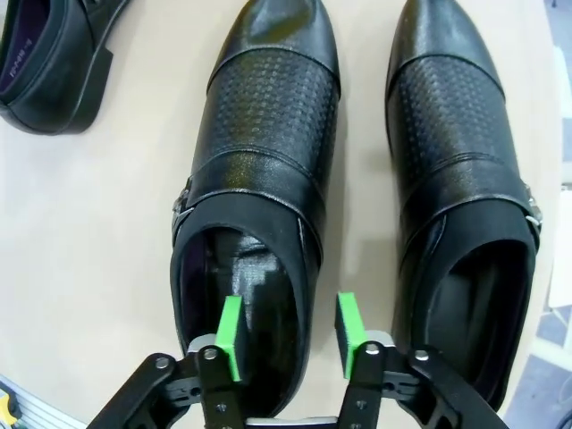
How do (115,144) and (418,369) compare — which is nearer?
(418,369)

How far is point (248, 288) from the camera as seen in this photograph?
156mm

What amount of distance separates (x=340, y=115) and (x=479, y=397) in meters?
0.184

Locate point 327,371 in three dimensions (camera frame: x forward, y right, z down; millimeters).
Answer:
(228, 32, 114)

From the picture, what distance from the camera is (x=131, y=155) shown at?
23.2 centimetres

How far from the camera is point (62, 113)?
0.195 m

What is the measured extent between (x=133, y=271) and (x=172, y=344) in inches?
2.66

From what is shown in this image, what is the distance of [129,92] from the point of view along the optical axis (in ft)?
0.746

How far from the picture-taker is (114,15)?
8.07 inches

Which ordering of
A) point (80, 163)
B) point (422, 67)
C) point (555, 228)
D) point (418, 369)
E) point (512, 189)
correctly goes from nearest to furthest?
point (418, 369)
point (512, 189)
point (422, 67)
point (555, 228)
point (80, 163)

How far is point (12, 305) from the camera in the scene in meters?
0.270

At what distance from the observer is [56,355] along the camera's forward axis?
0.871ft

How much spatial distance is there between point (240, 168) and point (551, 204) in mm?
235

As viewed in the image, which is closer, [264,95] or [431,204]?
[431,204]

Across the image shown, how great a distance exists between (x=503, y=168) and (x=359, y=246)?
0.112 m

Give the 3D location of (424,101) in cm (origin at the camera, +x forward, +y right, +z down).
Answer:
(15.7, 7.5, -6.4)

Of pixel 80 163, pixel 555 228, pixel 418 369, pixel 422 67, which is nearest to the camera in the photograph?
pixel 418 369

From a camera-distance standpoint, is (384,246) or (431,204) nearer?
(431,204)

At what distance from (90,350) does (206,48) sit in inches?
11.32

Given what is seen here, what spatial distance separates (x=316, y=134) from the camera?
0.164 meters

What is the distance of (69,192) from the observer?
9.57 inches

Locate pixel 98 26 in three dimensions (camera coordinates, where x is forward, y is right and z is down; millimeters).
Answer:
(189, -144, -150)

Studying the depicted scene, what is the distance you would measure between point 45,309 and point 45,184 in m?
0.128
